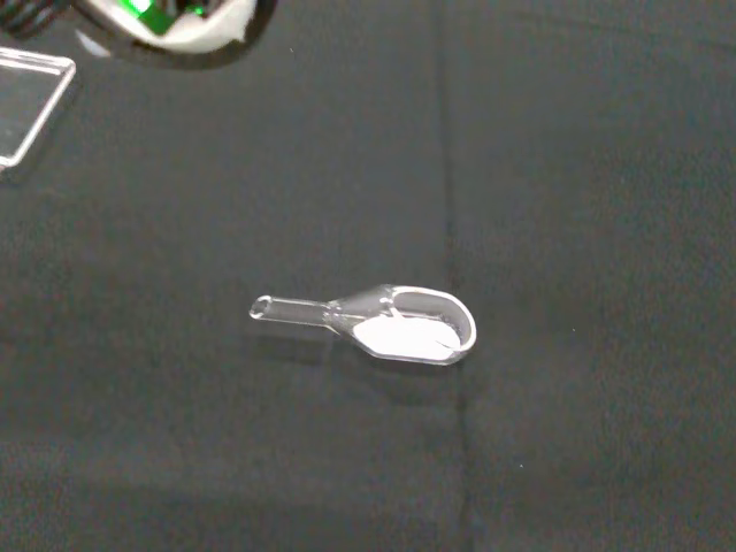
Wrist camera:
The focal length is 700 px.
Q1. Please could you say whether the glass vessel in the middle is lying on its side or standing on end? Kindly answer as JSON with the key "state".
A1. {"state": "lying on its side"}

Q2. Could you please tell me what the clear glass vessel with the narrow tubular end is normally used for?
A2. It is normally used for holding and transferring small amounts of material, such as powder, into another container.

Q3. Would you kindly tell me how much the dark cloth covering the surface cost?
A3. I'm afraid I can't tell its price from a photo.

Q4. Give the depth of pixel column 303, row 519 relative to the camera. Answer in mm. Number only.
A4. 280

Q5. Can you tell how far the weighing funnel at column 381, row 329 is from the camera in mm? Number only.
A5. 329

